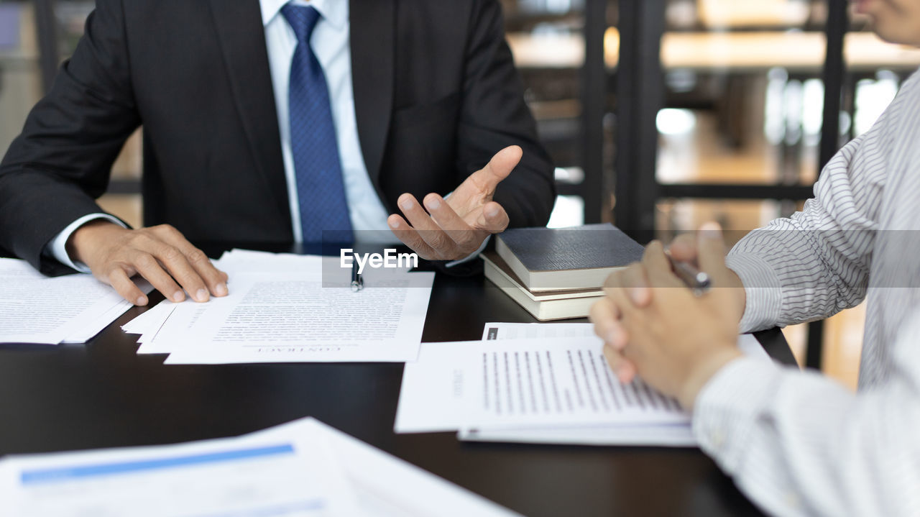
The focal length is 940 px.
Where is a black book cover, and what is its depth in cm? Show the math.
Position in the image: (571, 246)
Opposite edges: (498, 237), (641, 249)
Apparent span = sqrt((641 - 498)^2 + (249 - 237)^2) = 144 px
Physical span: about 15.0 cm
Distance = focal length * physical span / apparent span = 940 * 15.0 / 144 = 97.9 cm
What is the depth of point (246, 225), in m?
1.333
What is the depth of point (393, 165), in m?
1.356
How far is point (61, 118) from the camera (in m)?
1.265
